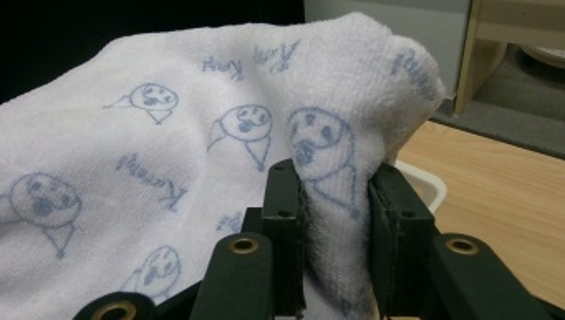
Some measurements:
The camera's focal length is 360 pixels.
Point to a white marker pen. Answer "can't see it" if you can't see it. can't see it
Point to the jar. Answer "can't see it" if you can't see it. can't see it
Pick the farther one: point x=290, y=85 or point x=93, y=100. point x=93, y=100
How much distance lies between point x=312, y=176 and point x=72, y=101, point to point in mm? 112 millimetres
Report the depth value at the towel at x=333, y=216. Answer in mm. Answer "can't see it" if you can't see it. 87 millimetres
